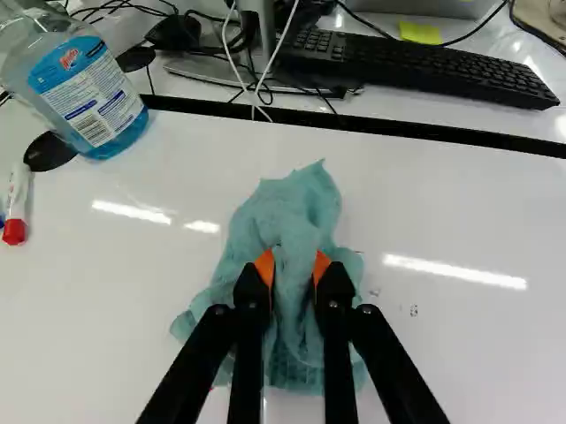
distance camera to point column 274, row 276	13.4 centimetres.
point column 158, row 294 observed depth	19.5 centimetres.
camera-nearest of the green towel at pixel column 292, row 199 and the keyboard at pixel column 424, row 69	The green towel.
estimated 3D distance, the keyboard at pixel column 424, row 69 to point column 443, row 226	24.7 centimetres.
distance between point column 271, row 244 and the green towel at pixel column 292, row 199	4.1 centimetres.
proximity winner point column 465, row 358 vs point column 443, row 226	Point column 465, row 358.
